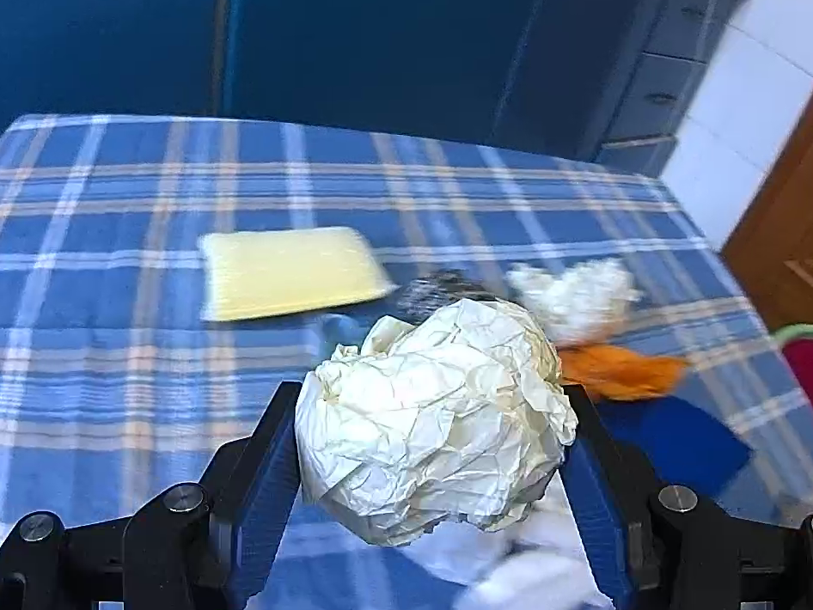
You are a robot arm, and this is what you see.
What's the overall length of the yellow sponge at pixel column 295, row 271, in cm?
8.8 cm end to end.
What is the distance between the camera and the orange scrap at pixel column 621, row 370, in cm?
22.5 cm.
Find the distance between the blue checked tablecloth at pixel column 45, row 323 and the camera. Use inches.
Its depth is about 8.1 in.
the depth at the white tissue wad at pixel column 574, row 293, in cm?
It's about 25.2 cm away.
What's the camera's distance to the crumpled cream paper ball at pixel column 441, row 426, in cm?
It's roughly 9.0 cm from the lens.
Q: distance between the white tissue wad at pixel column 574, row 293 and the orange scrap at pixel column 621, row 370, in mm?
approx 46 mm
